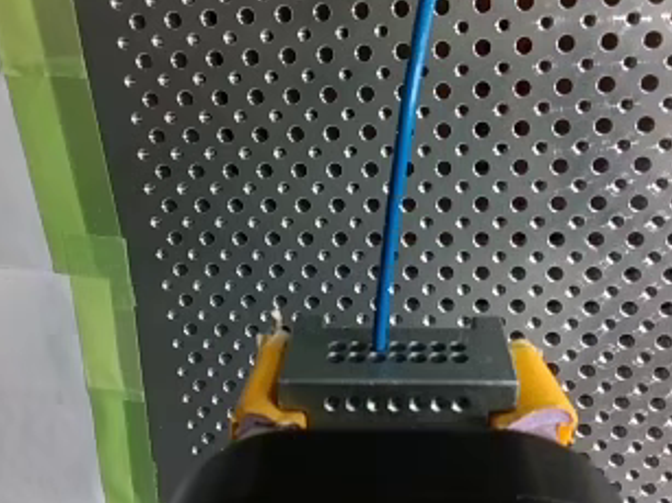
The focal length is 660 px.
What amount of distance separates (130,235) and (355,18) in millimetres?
185

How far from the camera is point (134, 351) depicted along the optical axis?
1.427ft

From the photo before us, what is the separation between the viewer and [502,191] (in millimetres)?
348

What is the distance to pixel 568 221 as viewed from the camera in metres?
0.345

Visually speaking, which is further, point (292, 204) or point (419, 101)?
point (292, 204)

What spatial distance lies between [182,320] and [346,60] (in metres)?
0.190

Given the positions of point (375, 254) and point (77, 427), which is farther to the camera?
point (77, 427)

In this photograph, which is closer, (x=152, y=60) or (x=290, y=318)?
(x=152, y=60)

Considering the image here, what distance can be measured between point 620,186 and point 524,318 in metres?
0.089

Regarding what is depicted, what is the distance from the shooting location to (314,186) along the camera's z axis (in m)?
0.372

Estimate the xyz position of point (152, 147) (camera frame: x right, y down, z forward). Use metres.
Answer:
(-0.103, -0.058, 0.383)

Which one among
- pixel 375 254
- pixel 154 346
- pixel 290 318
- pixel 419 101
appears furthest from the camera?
pixel 154 346

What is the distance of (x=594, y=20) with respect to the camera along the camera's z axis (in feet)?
1.020

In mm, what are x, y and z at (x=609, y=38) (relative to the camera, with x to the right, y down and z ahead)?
(132, -103, 312)

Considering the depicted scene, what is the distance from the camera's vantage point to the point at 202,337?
16.53 inches

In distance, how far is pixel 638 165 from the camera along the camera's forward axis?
329mm

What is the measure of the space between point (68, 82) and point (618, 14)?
291 millimetres

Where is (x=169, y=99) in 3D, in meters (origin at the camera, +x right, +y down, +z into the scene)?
(-0.090, -0.083, 0.371)

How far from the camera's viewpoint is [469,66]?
33.0cm

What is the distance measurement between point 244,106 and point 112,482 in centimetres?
28.9

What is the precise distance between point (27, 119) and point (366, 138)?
0.196m

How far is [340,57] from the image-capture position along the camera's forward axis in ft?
1.123

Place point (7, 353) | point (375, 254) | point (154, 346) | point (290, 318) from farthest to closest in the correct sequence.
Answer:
point (7, 353) > point (154, 346) > point (290, 318) > point (375, 254)
